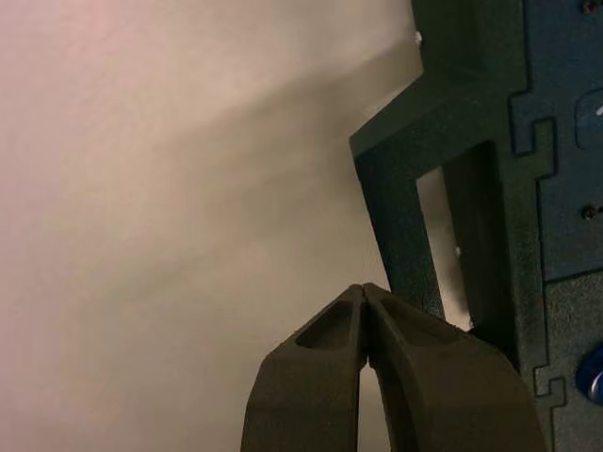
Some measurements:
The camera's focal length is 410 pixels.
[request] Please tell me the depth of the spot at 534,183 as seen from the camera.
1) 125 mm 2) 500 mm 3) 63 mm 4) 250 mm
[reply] 1
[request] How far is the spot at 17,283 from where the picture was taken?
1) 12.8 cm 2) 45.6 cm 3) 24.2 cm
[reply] 3
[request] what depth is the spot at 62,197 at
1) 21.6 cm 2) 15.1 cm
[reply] 1
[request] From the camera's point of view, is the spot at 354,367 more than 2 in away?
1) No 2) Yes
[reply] 2
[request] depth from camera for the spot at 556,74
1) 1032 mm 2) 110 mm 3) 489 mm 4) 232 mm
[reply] 2
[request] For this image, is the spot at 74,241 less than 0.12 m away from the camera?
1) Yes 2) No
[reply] 2
